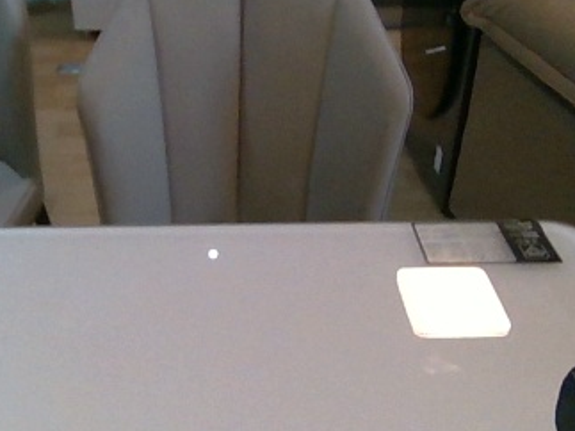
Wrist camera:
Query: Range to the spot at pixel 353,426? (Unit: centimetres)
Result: 56 cm
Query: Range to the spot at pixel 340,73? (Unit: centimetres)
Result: 104 cm
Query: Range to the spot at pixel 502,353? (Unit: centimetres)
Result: 65 cm
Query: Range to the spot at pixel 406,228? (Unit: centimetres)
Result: 82 cm
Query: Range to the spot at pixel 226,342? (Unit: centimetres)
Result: 64 cm
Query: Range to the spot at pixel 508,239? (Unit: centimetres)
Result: 79 cm
